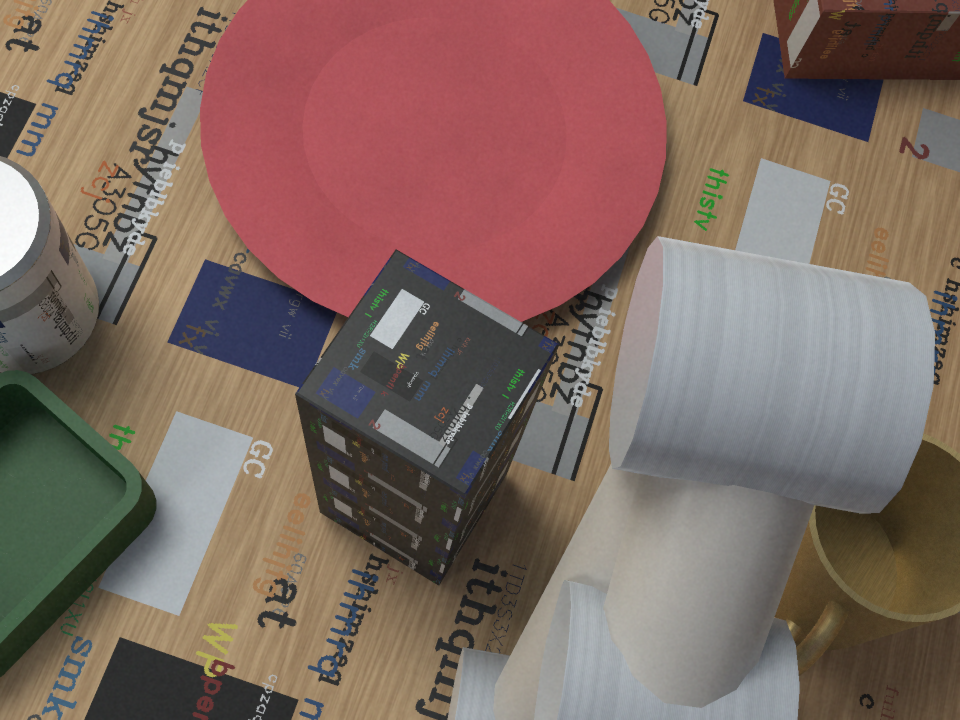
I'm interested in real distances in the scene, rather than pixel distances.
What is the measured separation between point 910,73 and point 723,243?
0.167 metres

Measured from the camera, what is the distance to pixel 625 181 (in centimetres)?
68.1

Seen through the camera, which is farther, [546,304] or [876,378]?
[546,304]

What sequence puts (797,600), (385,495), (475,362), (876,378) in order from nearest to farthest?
(876,378), (475,362), (385,495), (797,600)

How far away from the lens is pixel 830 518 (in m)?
0.635

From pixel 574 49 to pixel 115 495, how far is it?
1.192 ft

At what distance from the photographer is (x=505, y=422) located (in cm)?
43.5

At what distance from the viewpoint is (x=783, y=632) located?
16.31 inches

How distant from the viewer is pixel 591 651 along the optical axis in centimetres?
39.4

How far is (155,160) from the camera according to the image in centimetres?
67.8

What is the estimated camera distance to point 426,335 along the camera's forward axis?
444 mm

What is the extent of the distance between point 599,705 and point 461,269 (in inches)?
12.61

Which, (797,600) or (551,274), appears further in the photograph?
(551,274)

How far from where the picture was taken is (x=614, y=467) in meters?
0.364

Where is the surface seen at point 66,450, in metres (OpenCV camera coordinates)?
(-0.211, 0.046, 0.616)

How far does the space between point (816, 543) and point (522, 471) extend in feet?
0.554

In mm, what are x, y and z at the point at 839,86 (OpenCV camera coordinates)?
(218, -166, 731)
